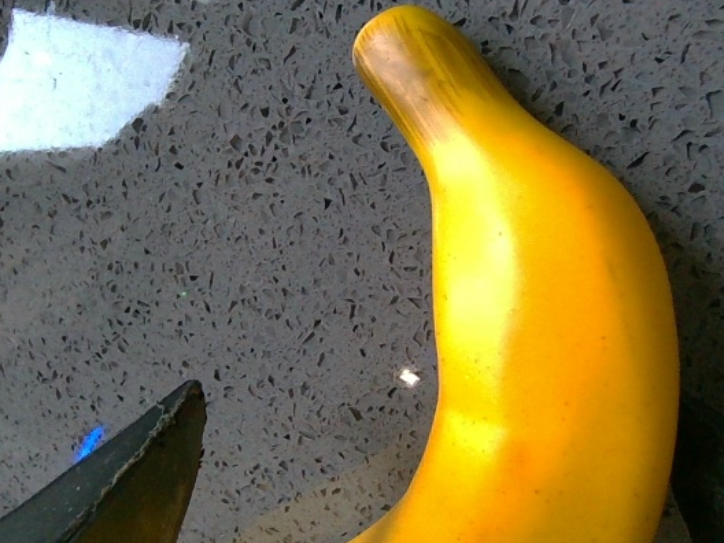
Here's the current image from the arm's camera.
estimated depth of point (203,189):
123 mm
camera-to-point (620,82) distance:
89 mm
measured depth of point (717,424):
83 mm
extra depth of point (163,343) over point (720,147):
53 mm
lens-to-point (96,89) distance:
126 mm
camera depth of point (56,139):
134 mm
